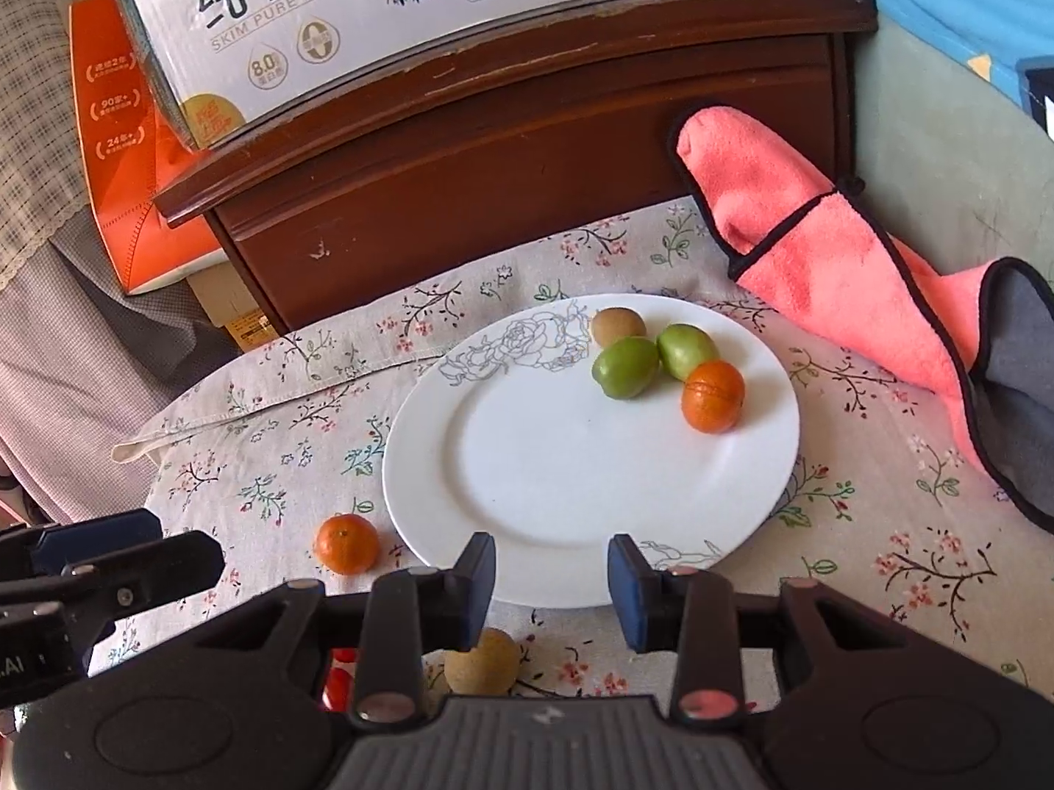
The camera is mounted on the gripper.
Input: Would the left arm have the shorter reach to the small orange at x=715, y=389, if arms stood at the photo's left and right edges?
Output: no
Input: If you push the small orange at x=715, y=389 toward the centre of the photo, on which side of it are you, left or right?
Output: right
